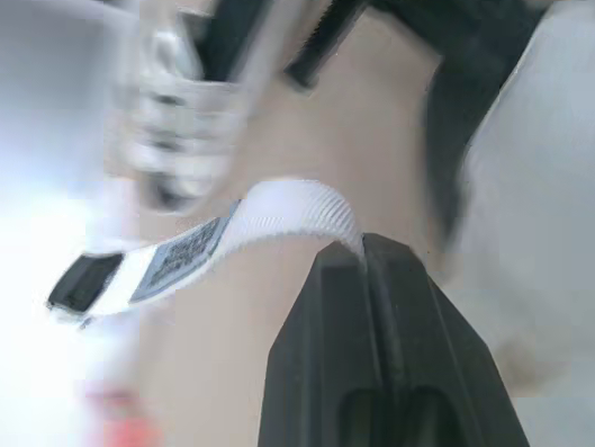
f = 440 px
Prompt: I want the one farther from the camera, the surface at (358, 282) or the surface at (61, 297).
Response: The surface at (61, 297)

Prompt: Tell me which of the surface at (205, 232) and the surface at (393, 286) sits nearer to the lens.
Response: The surface at (393, 286)

Prompt: Could you work out the distance between the surface at (367, 305) and the surface at (358, 282)?
Response: 0.5 cm

Prompt: From this vantage point, how far off is the surface at (367, 305)?
Response: 6.8 cm

Prompt: Need depth of the surface at (431, 285) from the camera.
Response: 7.1 cm

